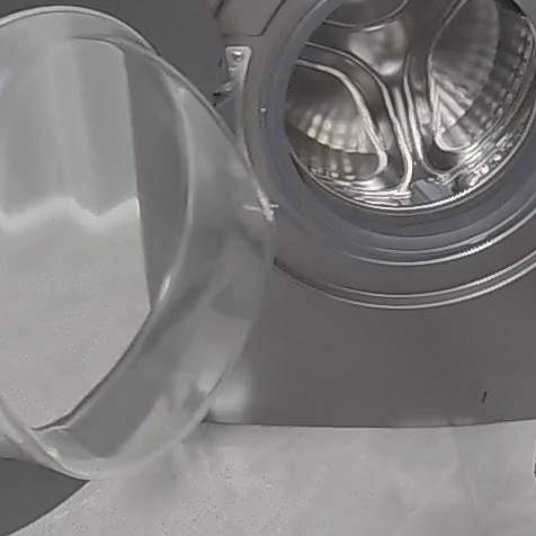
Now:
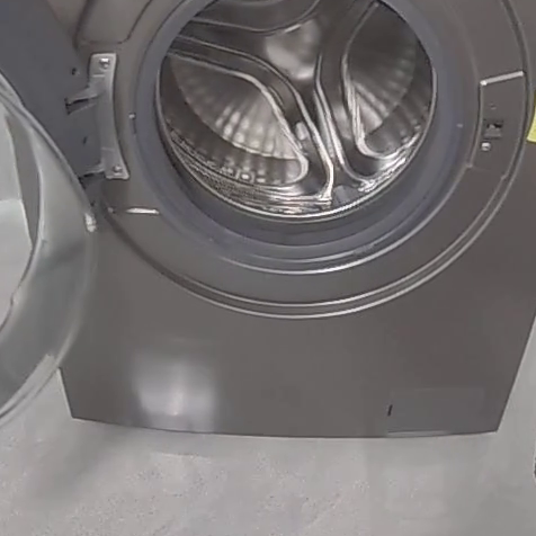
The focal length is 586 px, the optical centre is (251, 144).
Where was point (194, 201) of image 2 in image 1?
[312, 194]
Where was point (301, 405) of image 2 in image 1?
[399, 395]
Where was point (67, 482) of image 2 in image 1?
[166, 482]
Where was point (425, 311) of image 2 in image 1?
[527, 298]
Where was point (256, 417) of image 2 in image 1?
[354, 408]
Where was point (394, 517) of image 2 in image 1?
[492, 499]
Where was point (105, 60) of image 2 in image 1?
[238, 53]
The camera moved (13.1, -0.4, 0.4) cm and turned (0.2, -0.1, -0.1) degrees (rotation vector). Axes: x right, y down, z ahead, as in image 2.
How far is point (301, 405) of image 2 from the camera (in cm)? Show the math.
In image 1: (399, 395)
Lens distortion: too large to triangulate
Estimated depth ≈ 71.1 cm
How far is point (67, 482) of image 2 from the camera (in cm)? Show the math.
In image 1: (166, 482)
Lens distortion: too large to triangulate
Estimated depth ≈ 68.0 cm
